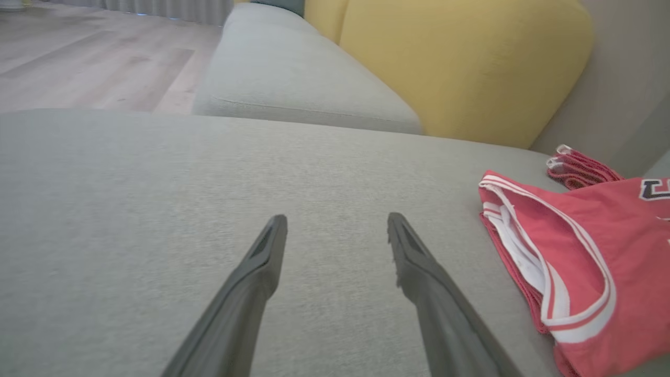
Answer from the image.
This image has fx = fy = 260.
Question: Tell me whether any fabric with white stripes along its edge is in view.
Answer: Yes, there is.

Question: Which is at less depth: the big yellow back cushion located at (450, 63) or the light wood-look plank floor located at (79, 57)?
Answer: big yellow back cushion

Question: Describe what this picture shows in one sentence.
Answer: Two dark gripper fingers reach over a grey sofa seat with a yellow back cushion, with folded red and white fabric lying on the right and a pale wood-look floor in the background.

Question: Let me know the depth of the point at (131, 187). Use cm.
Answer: 21.1

